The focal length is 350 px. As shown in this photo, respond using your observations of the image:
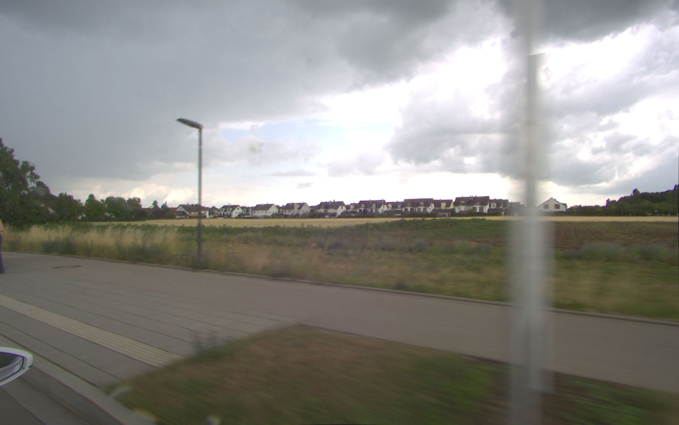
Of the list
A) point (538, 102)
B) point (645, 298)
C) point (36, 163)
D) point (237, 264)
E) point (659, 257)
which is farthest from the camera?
point (36, 163)

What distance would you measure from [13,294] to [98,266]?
447 centimetres

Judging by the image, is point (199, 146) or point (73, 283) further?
point (199, 146)

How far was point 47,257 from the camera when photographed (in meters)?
14.1

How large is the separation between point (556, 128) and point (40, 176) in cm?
9255

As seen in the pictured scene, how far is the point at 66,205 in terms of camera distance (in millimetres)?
74198

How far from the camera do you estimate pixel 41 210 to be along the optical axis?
69518 mm

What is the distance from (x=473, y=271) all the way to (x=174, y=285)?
8.32 metres

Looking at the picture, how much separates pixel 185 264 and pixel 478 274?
892cm

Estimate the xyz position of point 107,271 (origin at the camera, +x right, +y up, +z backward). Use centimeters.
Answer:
(-654, -143, -977)

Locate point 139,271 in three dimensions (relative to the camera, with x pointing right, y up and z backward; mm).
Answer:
(-5755, -1434, -9985)

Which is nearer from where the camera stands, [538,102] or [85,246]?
[538,102]

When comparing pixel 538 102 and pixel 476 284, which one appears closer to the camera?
pixel 538 102

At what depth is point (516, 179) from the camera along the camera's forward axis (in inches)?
75.1

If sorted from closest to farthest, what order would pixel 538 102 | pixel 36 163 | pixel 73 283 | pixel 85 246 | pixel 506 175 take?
1. pixel 538 102
2. pixel 506 175
3. pixel 73 283
4. pixel 85 246
5. pixel 36 163

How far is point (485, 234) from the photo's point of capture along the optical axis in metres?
34.3

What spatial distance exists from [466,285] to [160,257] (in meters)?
9.88

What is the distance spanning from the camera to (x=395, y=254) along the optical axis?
16.0 meters

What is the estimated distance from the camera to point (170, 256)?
11.5m

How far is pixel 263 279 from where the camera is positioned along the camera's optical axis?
8.49 m

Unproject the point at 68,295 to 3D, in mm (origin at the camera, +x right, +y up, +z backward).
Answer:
(-5093, -1382, -6510)

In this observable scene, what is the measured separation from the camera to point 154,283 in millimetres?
7916

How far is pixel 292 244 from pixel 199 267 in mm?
12620
